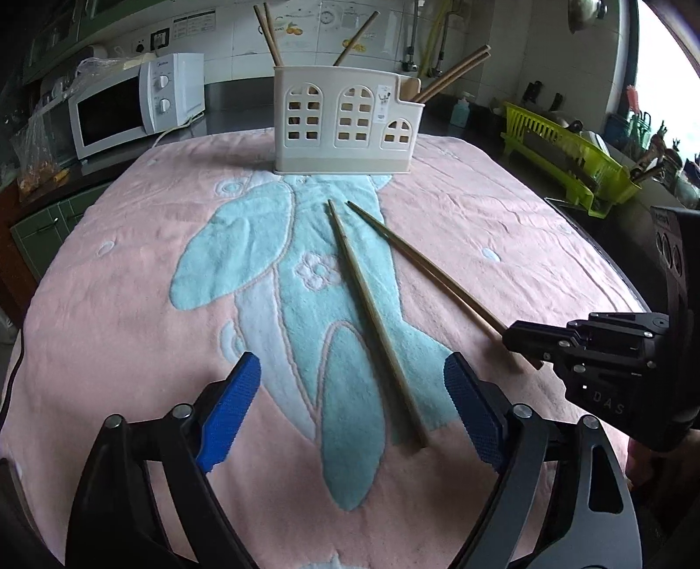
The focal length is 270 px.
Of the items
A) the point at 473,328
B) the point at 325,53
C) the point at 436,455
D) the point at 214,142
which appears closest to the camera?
the point at 436,455

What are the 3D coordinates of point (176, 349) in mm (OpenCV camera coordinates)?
(-112, 42, 140)

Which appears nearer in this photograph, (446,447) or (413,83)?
(446,447)

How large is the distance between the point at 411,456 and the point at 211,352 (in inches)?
5.08

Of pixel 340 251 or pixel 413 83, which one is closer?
pixel 340 251

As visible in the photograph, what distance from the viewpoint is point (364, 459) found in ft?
0.38

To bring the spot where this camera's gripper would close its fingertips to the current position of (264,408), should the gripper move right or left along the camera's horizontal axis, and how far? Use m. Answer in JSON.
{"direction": "left", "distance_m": 0.047}

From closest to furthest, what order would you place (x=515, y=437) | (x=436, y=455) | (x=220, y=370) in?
(x=515, y=437)
(x=436, y=455)
(x=220, y=370)

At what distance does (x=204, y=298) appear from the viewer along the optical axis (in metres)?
0.17

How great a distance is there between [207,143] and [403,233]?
1.410 feet

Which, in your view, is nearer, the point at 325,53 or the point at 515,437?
the point at 515,437

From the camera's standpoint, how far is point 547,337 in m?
0.14

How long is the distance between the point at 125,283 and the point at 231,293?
0.346 ft

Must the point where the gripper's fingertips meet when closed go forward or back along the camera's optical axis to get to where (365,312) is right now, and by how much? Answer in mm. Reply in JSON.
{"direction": "forward", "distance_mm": 52}

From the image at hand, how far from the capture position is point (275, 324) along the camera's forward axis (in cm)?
16.7

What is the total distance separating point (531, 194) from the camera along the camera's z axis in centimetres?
41.6

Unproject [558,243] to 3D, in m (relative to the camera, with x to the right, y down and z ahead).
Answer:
(0.287, -0.055, 0.295)

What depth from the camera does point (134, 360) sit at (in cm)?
12.7

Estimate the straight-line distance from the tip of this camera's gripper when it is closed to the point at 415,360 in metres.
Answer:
0.05

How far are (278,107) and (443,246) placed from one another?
0.801 feet

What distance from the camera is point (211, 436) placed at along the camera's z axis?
0.206 ft

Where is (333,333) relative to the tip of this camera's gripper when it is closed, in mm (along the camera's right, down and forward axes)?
(-12, -3, 37)

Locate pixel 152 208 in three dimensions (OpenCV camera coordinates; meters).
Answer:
(-0.236, -0.088, 0.245)

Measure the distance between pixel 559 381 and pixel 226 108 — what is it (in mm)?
1198

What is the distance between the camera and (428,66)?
85.3 centimetres

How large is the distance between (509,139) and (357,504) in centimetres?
96.6

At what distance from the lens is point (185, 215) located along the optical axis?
9.35 inches
